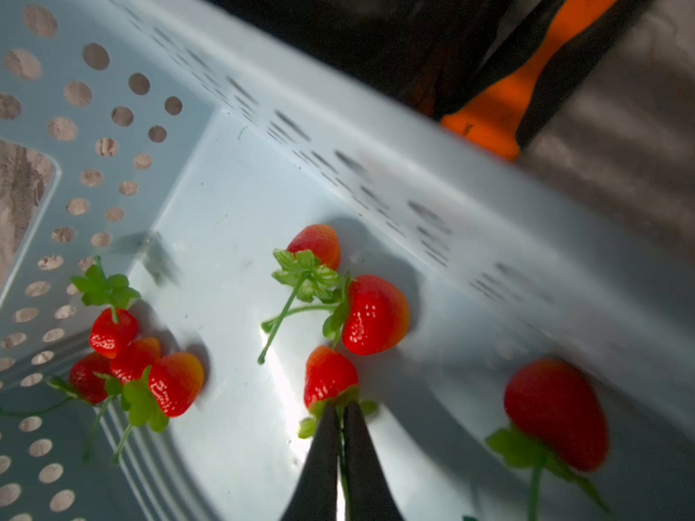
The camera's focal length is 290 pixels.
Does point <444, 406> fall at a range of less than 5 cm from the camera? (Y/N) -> N
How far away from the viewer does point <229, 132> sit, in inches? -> 5.7
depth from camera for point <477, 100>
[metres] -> 0.097
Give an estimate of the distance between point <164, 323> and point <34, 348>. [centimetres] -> 6.3
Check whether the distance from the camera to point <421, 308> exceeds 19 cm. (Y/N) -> N
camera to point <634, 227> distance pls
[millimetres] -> 91
